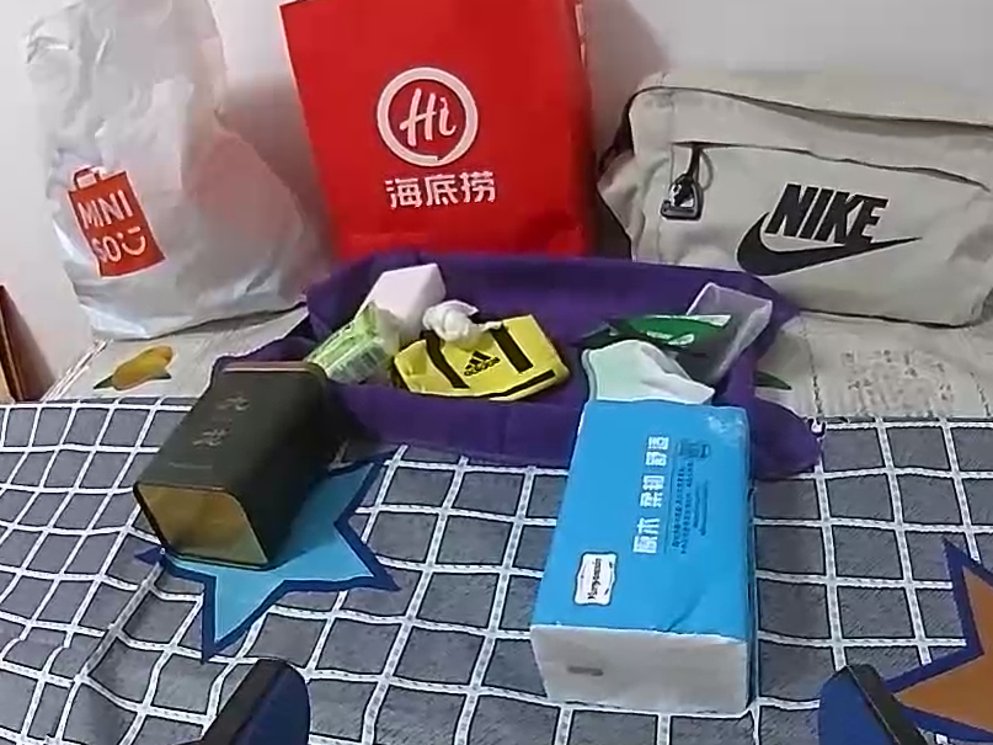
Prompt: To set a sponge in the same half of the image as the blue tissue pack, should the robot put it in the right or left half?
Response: Right

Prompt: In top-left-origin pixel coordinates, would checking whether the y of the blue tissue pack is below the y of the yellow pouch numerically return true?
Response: No

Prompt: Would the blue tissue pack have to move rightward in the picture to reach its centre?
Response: No

